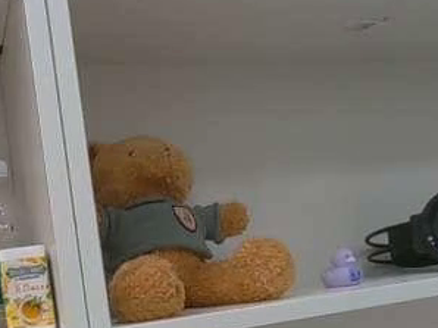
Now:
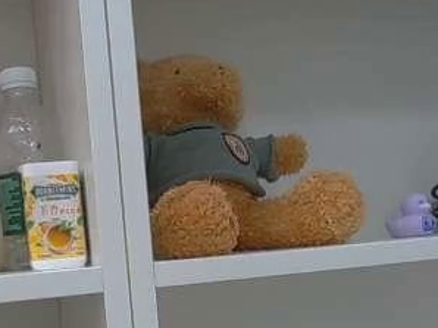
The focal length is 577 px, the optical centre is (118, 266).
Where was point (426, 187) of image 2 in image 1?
[359, 238]
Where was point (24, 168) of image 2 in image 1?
out of view
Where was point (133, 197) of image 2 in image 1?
[91, 270]
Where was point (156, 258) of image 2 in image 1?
[114, 323]
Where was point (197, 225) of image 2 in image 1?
[148, 294]
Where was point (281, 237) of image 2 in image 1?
[225, 296]
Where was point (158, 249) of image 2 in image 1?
[115, 315]
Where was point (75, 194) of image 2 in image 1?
[44, 273]
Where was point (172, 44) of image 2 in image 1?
[127, 125]
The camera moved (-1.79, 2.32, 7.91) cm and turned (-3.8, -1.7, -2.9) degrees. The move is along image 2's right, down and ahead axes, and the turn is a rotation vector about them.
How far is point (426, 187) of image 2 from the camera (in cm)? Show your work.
In image 1: (359, 238)
Lens distortion: small
Corrected for the turn = (359, 238) rotated by (3.8, 1.7, 2.9) degrees = (383, 212)
Parallax in x = 383 - 426 = -43 px
Pixels from centre = 383 - 118 = 265 px
Depth = (focal length · move right - pixels from centre · move ahead) / parallax = (577 · (-1.79) - 265 · 7.91) / (-43) = (-1032.83 - 2096.15) / (-43) = -3128.98 / (-43) = 72.8 cm
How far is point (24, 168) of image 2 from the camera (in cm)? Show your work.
In image 1: out of view, so can't triangulate
Depth ≈ 41.8 cm
